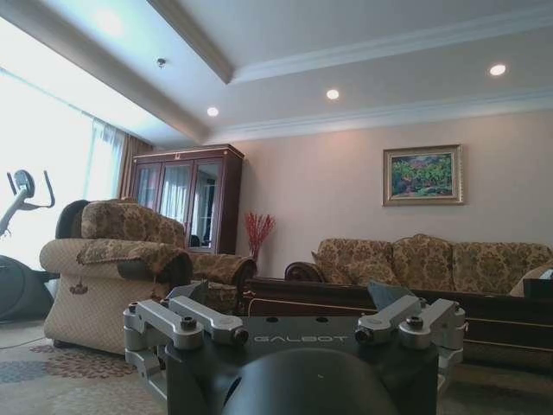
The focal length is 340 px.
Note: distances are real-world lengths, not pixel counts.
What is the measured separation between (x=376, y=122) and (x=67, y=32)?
10.698ft

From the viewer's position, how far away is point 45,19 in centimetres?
280.6

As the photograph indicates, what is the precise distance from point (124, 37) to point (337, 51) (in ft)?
6.42

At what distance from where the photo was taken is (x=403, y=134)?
12.614ft

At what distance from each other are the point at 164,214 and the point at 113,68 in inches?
69.45

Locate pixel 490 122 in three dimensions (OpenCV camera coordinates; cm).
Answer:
(228.8, -92.0, 351.9)

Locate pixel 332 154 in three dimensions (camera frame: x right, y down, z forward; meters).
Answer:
(0.727, -0.678, 4.127)

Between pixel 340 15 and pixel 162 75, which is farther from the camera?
pixel 162 75

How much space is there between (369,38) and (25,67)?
3279 mm

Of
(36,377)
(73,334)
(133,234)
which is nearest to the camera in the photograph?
(36,377)

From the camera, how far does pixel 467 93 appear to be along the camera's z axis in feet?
11.71

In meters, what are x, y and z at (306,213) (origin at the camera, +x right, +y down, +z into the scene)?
(0.407, 0.049, 4.094)

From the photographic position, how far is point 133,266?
1.79 metres

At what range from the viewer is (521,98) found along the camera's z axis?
11.303 ft

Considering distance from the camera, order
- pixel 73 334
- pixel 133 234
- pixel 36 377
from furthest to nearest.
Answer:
pixel 133 234 > pixel 73 334 > pixel 36 377

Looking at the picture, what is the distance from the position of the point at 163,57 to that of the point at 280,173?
1.88 m

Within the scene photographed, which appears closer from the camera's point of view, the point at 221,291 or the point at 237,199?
the point at 221,291

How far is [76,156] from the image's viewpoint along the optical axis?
4201 millimetres

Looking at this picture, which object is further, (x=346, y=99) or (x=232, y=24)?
(x=346, y=99)

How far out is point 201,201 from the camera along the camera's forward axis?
14.033 ft

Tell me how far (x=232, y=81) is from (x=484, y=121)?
2707mm

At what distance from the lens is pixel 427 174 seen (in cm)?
364.6

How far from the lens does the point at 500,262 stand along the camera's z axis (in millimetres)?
2942
